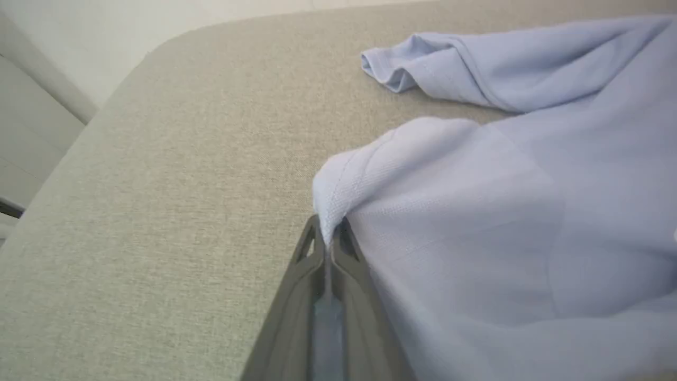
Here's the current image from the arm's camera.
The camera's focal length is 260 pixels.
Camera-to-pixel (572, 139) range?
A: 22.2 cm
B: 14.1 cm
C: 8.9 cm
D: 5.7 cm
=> B
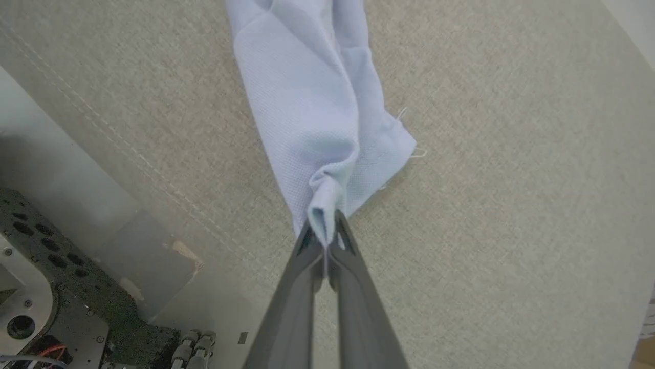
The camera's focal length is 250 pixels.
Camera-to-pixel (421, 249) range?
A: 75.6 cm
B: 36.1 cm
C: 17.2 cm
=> C
